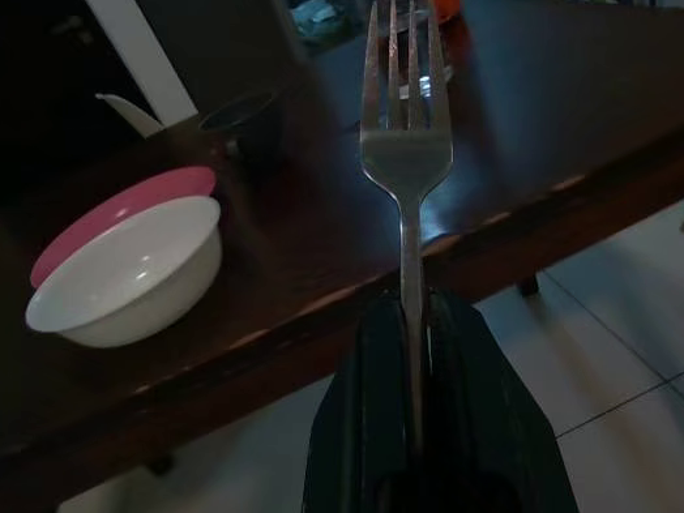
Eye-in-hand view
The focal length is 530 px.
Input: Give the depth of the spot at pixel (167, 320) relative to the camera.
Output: Roughly 0.366 meters
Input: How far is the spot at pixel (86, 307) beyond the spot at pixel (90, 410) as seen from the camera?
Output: Roughly 0.082 meters
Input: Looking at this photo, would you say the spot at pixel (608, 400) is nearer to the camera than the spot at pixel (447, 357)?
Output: No
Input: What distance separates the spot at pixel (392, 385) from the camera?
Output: Roughly 0.076 meters
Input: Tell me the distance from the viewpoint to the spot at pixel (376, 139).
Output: Roughly 0.132 meters
